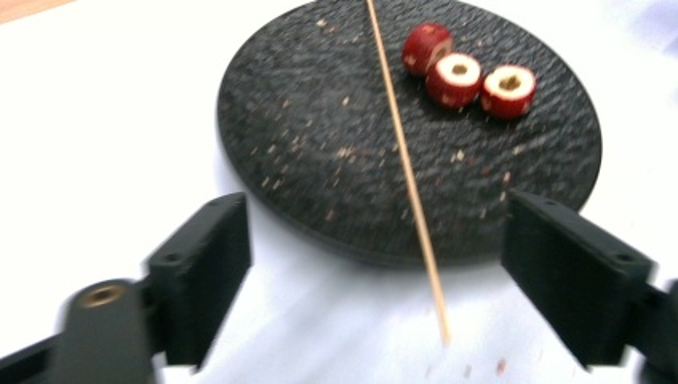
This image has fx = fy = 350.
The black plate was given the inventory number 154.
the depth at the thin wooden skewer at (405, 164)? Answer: 18.3 cm
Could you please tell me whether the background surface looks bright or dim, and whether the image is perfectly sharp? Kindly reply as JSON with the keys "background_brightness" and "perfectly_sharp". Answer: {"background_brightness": "bright", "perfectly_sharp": false}
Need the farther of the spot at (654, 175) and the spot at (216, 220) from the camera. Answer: The spot at (654, 175)
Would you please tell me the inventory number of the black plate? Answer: The black plate's inventory number is 154.
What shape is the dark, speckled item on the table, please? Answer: Round and flat
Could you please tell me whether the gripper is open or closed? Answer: The gripper is open.
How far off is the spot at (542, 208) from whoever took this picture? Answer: 8.6 cm
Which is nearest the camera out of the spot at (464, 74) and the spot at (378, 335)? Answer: The spot at (378, 335)
